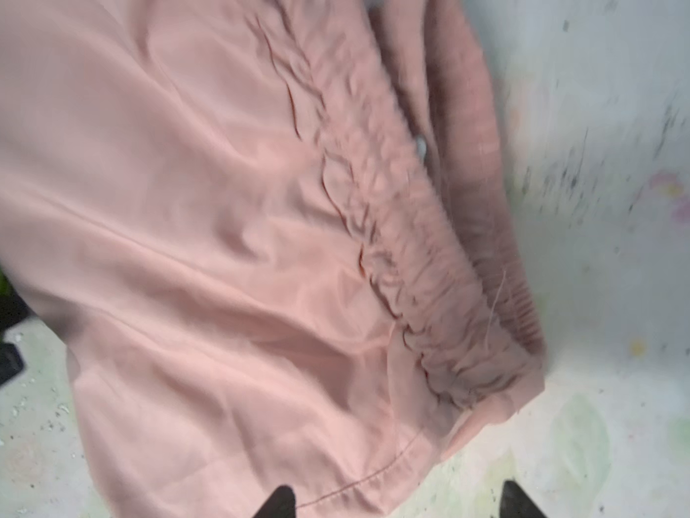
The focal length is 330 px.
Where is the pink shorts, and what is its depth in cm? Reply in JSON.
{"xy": [244, 257], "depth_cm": 15.6}
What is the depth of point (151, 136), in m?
0.156
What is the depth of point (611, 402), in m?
0.167
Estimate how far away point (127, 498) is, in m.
0.181
